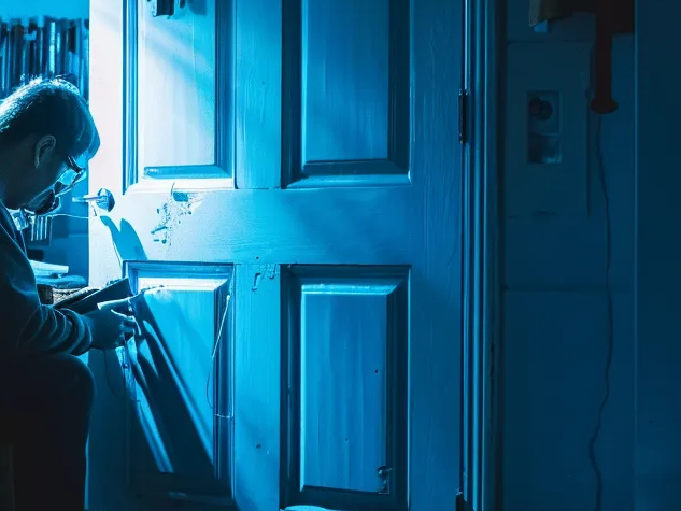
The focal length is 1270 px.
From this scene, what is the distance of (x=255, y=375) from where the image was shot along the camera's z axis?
267cm

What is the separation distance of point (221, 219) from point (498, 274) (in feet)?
1.92

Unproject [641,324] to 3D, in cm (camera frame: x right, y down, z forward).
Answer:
(52, 12, 239)

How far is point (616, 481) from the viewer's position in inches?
99.2

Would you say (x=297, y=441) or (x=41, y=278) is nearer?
(x=297, y=441)

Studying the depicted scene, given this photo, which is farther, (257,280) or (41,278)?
(41,278)

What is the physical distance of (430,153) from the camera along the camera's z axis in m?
2.54

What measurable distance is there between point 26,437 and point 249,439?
62cm

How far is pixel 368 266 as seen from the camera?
2.58 meters

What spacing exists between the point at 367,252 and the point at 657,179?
549 millimetres

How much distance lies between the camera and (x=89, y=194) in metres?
2.85

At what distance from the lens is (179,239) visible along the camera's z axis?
108 inches

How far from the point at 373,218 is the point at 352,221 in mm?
44

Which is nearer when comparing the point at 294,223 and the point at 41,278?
the point at 294,223

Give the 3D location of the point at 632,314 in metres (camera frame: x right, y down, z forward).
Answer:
(0.52, 0.11, 2.49)

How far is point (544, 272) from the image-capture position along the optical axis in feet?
8.20

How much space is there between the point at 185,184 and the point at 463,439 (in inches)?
30.8

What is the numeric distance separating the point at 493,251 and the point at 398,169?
9.9 inches

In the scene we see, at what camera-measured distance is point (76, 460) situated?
221 centimetres

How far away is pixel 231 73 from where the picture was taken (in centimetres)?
271

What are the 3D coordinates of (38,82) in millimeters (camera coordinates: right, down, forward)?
(-587, -340, 2433)
